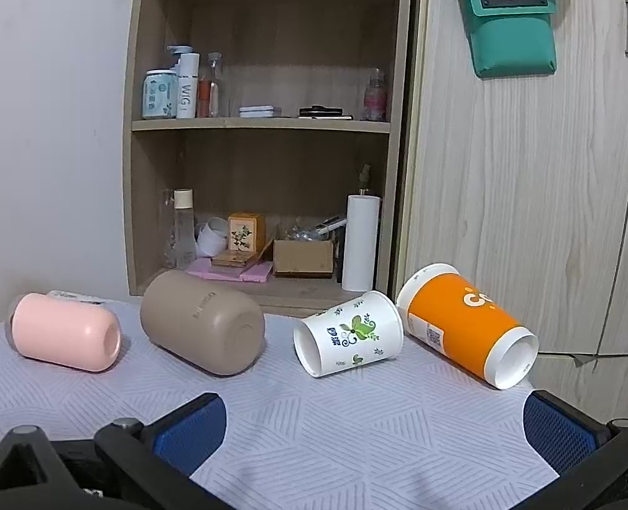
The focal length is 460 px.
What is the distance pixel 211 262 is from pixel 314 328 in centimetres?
56.4

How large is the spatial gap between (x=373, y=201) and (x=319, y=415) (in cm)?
53.5

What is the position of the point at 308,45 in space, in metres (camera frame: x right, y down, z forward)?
(-0.023, -0.469, 0.963)

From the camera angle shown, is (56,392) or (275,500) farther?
(56,392)

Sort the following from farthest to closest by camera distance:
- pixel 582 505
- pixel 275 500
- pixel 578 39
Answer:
pixel 578 39 → pixel 275 500 → pixel 582 505

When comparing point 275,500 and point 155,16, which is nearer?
point 275,500

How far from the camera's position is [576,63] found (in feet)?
1.987

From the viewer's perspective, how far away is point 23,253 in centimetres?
124.2

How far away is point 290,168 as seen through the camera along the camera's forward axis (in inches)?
40.75

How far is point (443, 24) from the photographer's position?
24.42 inches

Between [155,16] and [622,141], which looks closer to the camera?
[622,141]

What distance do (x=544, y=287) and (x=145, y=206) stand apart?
743mm

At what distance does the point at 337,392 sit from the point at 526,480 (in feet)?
0.567

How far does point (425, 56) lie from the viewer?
0.637 metres

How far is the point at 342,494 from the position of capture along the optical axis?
10.20 inches

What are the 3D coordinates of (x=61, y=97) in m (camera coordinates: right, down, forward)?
(-0.720, -0.449, 1.115)

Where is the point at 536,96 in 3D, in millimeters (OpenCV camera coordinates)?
(336, -253, 629)

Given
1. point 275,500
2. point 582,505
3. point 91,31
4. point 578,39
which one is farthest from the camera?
point 91,31

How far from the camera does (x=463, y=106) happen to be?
64.9cm

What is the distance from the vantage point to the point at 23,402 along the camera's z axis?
1.043 ft

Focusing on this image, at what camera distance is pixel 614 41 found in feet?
1.921

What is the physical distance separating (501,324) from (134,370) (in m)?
0.335

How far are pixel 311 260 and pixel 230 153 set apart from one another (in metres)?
0.334
